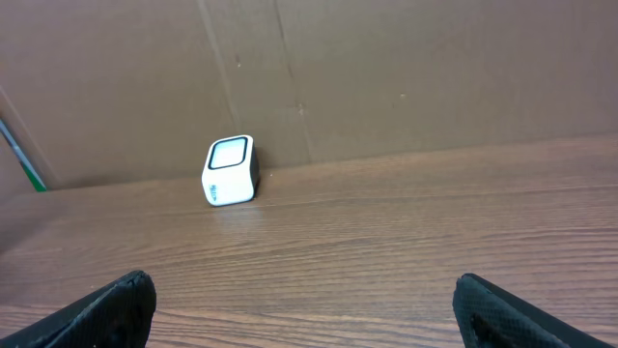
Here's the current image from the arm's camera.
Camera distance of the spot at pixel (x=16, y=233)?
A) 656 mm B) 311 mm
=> A
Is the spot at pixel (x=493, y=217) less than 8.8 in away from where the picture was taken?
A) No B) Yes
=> A
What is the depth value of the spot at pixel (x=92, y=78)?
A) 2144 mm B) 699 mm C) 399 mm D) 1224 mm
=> B
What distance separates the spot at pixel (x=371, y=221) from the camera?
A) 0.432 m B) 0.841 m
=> A
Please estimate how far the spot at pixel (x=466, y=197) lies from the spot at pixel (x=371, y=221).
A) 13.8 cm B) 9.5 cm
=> A
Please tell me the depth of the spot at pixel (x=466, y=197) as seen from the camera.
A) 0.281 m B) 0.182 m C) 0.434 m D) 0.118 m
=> C
